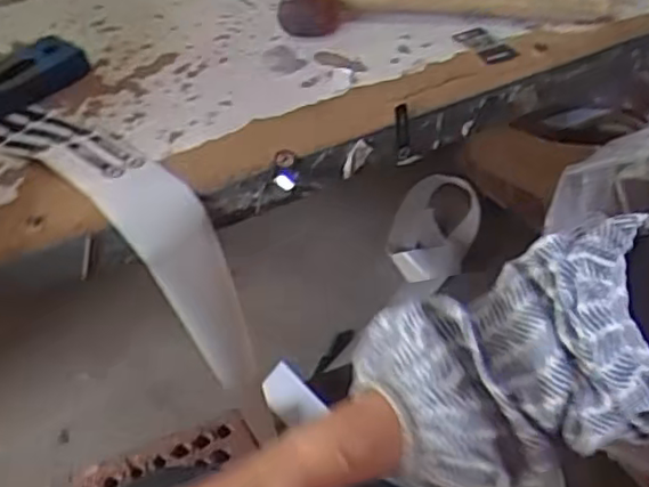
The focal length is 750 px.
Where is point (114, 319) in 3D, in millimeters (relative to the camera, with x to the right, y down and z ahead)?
(-361, 131, 1291)

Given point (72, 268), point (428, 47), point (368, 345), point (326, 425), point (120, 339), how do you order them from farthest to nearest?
1. point (120, 339)
2. point (428, 47)
3. point (72, 268)
4. point (368, 345)
5. point (326, 425)

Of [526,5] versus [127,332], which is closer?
[526,5]

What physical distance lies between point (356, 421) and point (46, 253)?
256mm

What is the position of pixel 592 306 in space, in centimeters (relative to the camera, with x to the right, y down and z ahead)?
(14.2, 3.3, 39.9)

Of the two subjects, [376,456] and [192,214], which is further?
[192,214]

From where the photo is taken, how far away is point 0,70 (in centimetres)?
63.8

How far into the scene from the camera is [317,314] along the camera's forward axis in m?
1.368

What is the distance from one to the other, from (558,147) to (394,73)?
2.691 feet

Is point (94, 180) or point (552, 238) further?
point (94, 180)

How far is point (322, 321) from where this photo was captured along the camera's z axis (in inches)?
53.68

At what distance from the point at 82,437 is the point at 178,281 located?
2.631 feet

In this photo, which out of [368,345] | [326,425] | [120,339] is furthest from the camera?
[120,339]

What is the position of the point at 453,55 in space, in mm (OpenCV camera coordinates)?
(113, -165, 661)

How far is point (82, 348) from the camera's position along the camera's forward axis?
4.238 feet

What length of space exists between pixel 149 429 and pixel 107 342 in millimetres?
166

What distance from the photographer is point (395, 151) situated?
61.8cm

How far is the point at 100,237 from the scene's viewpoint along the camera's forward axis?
520 mm

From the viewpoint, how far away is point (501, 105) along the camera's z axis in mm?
650

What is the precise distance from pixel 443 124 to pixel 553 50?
13.3 cm

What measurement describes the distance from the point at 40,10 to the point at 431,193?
3.104 feet

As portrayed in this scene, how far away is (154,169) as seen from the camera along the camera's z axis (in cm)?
54.7

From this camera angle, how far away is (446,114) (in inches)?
24.58
